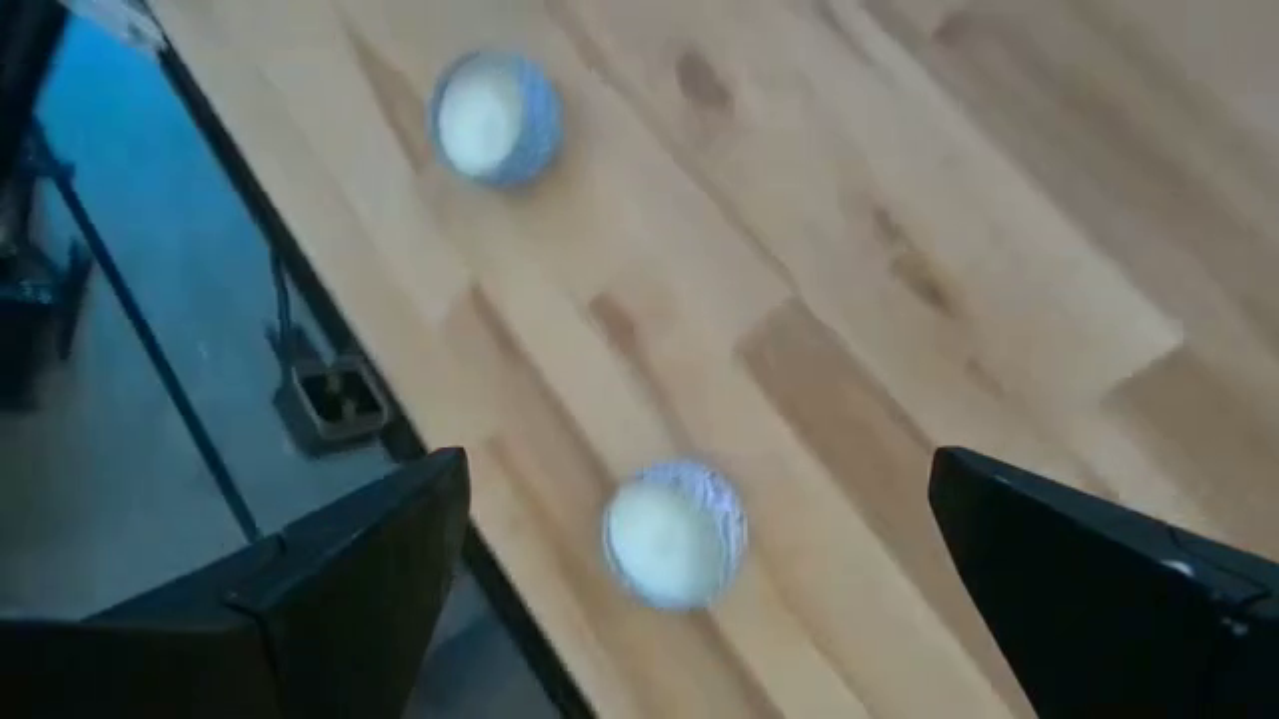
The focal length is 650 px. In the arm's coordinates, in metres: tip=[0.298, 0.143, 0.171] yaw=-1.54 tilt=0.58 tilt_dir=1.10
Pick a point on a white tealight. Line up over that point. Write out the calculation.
White tealight: at (482, 106)
Spot straight below the gripper: (901, 373)
Offset right in the image ≈ -0.184 m
Offset up in the image ≈ 0.122 m
Image right, in the arm's axes = (cos(yaw), sin(yaw)) = (cos(-1.54), sin(-1.54)) = (0.031, -1.000)
Image up, in the arm's axes = (-sin(yaw), cos(yaw)) = (1.000, 0.031)
Move = offset right × image right + offset up × image up = -0.184 × (0.031, -1.000) + 0.122 × (1.000, 0.031) = (0.116, 0.188) m
New position = tip + move = (0.298, 0.143) + (0.116, 0.188) = (0.414, 0.331) m
Distance to move = √(0.116² + 0.188²) = 0.221 m
Lined up before moving (within 0.02 m)? 0.221 ≥ 0.02, so no
